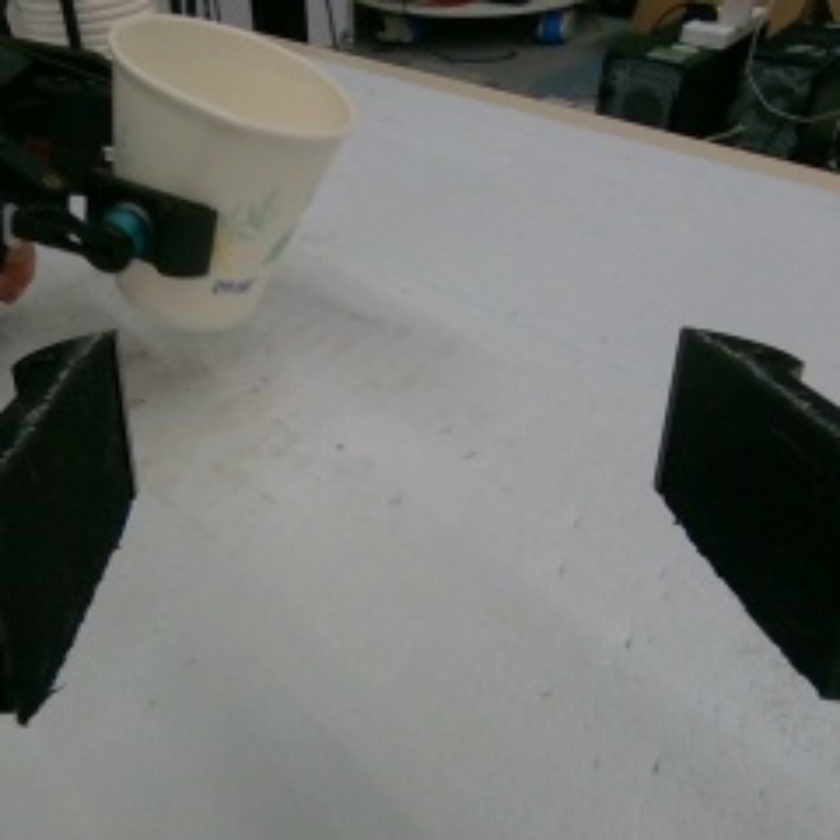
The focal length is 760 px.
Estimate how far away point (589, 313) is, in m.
0.317
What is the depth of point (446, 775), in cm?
17.9
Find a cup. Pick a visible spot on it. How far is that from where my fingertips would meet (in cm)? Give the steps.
Where the fingertips would meet: pixel (395, 463), depth ≈ 11.2 cm
Cup: pixel (225, 166), depth ≈ 22.2 cm
Ahead = object depth − fingertip depth = 22.2 − 11.2 = 11.0 cm
Right of the fingertips ≈ -4.1 cm
Down from the fingertips ≈ -8.0 cm
Straight-line distance = √(ahead² + right² + down²) = √(11.0² + (-4.1)² + (-8.0)²) = 14.2 cm
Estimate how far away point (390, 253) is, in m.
0.362
